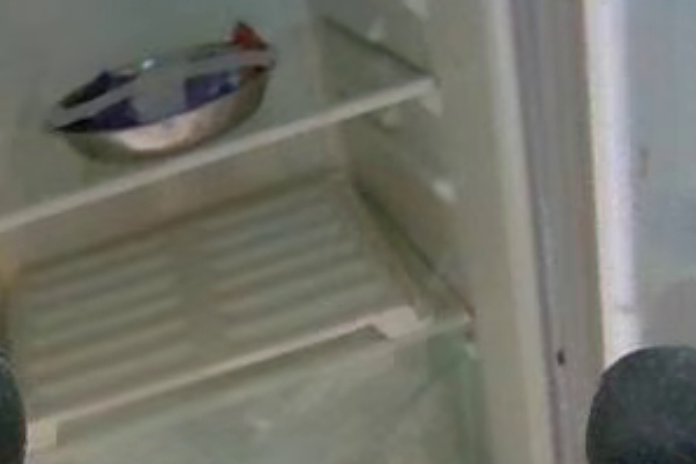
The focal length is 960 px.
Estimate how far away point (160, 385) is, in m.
0.68
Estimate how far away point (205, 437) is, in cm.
70.9
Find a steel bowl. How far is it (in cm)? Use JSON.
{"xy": [162, 101], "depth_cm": 61.1}
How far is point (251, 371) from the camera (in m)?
0.69
